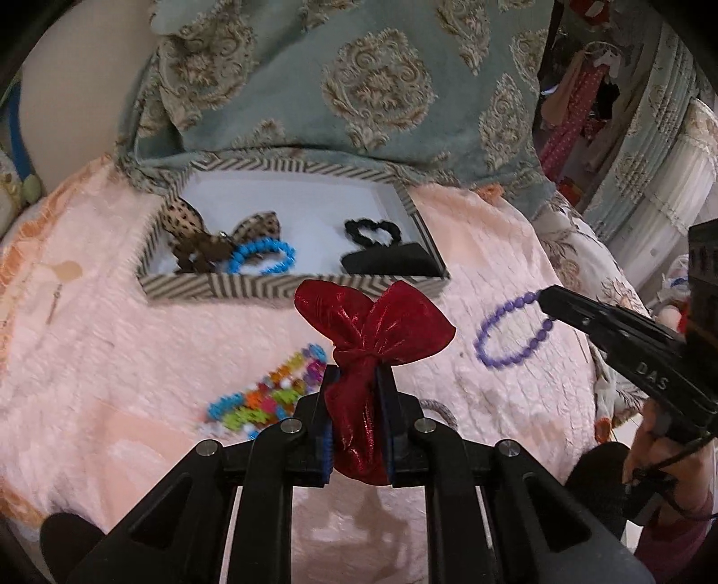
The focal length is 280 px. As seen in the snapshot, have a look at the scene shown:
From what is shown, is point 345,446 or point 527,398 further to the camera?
point 527,398

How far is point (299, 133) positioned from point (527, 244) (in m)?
0.46

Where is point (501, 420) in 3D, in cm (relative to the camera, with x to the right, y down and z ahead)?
(14.0, 11.7, 22.6)

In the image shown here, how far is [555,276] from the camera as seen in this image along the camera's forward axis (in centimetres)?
43.3

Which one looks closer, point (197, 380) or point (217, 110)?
point (197, 380)

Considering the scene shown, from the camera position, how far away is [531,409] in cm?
24.4

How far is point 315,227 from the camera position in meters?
0.34

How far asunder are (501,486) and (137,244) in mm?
364

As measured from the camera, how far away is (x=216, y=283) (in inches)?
8.83

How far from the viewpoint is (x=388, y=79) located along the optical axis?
1.187ft

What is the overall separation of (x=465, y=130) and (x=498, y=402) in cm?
48.9

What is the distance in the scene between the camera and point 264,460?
6.2 centimetres

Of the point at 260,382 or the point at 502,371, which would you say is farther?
the point at 502,371

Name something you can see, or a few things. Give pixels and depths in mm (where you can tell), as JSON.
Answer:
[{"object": "black scrunchie", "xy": [373, 232], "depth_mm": 360}, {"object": "pink quilt", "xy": [112, 360]}, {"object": "blue bracelet", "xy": [263, 257]}, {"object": "black pouch", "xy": [391, 263], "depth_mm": 288}, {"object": "chevron-striped box", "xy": [216, 285], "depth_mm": 226}, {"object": "shiny red bow", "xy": [382, 328], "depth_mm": 129}]

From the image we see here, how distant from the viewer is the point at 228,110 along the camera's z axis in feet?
1.10

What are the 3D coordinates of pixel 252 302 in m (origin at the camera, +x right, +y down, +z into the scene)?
(-0.102, 0.001, 0.249)

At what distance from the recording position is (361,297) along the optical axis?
5.49 inches

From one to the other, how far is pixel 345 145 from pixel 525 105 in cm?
47.6
